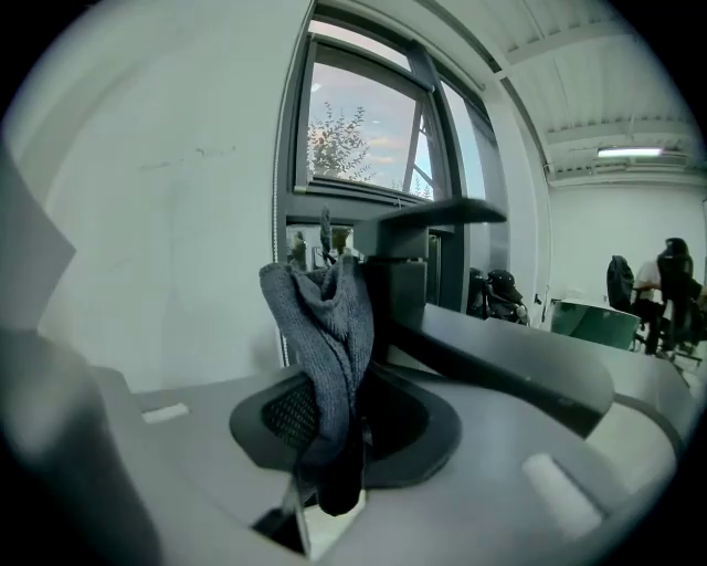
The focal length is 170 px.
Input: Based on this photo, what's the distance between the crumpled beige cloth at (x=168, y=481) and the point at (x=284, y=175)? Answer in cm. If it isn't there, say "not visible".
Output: not visible
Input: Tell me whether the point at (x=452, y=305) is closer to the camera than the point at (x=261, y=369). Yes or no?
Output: no
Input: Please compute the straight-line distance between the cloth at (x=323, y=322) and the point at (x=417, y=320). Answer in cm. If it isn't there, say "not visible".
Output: approx. 5.2 cm
